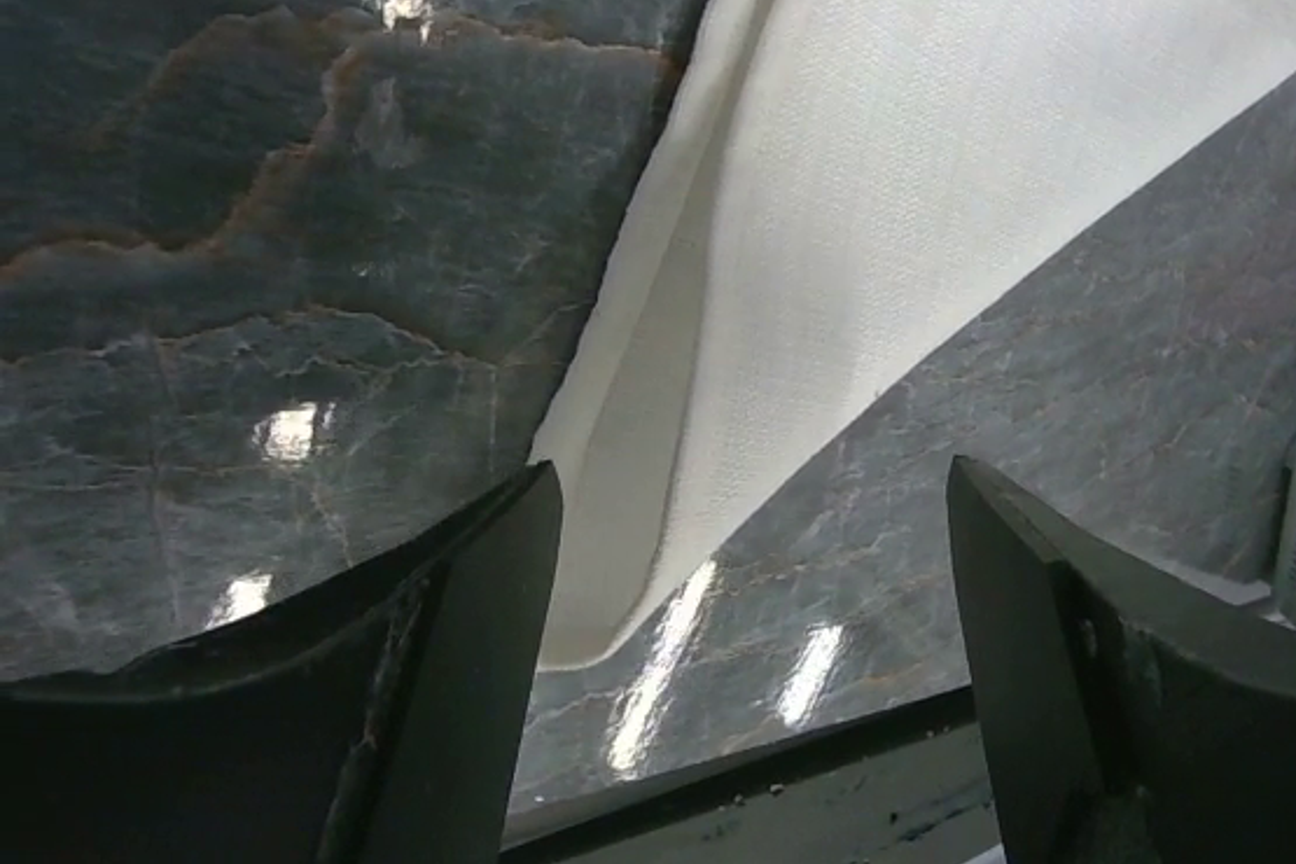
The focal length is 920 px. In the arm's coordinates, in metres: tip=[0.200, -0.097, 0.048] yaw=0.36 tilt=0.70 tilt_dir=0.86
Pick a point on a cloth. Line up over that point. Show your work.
Cloth: pixel (988, 12)
Where the gripper would land: (626, 374)
Error right in the picture ≈ 0.089 m
Error up in the picture ≈ 0.056 m
Picture right, in the arm's axes = (cos(yaw), sin(yaw)) = (cos(0.36), sin(0.36)) = (0.936, 0.352)
Picture up, in the arm's axes = (-sin(yaw), cos(yaw)) = (-0.352, 0.936)
Move = error right × picture right + error up × picture up = 0.089 × (0.936, 0.352) + 0.056 × (-0.352, 0.936) = (0.064, 0.084) m
Goal = tip + move = (0.200, -0.097) + (0.064, 0.084) = (0.264, -0.013) m
Length of the move = √(0.064² + 0.084²) = 0.106 m
Lined up already (within 0.02 m)? 0.106 ≥ 0.02, so no
